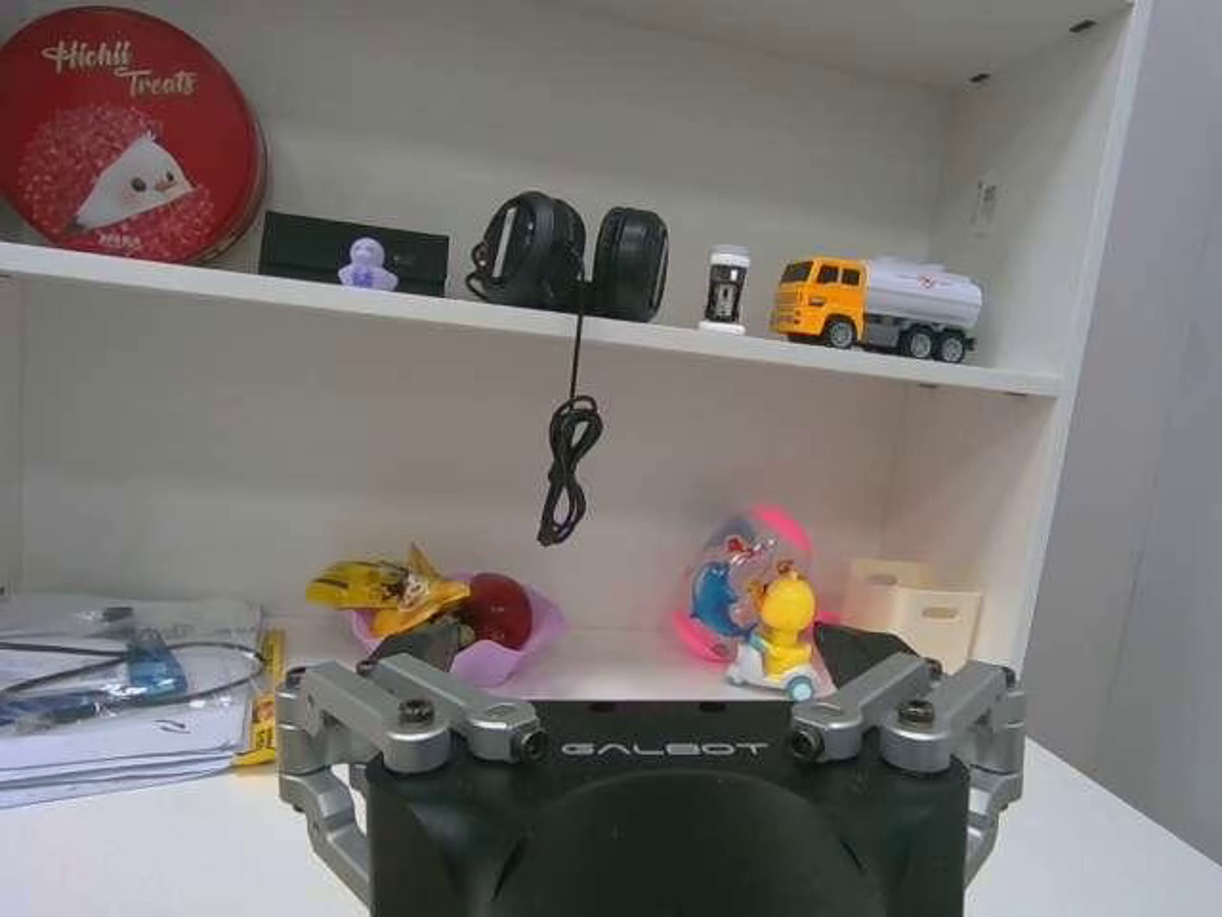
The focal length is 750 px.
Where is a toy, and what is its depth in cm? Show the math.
Location: (888, 304)
Opposite edges: (777, 292), (976, 317)
Size in pixels = √((976 − 777)² + (317 − 292)²) = 201 px
Real size ≈ 19.6 cm
Distance from the camera = focal length × real size ÷ size in pixels = 750 × 19.6 ÷ 201 = 73.1 cm
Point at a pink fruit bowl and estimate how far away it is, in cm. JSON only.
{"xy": [485, 663], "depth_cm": 65.9}
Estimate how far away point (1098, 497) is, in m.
1.040
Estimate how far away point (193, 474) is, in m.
0.765
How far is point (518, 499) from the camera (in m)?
0.837
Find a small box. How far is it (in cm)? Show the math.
Location: (302, 247)
Opposite edges: (261, 242), (445, 267)
Size in pixels = √((445 − 261)² + (267 − 242)²) = 186 px
Real size ≈ 16.1 cm
Distance from the camera = focal length × real size ÷ size in pixels = 750 × 16.1 ÷ 186 = 64.9 cm
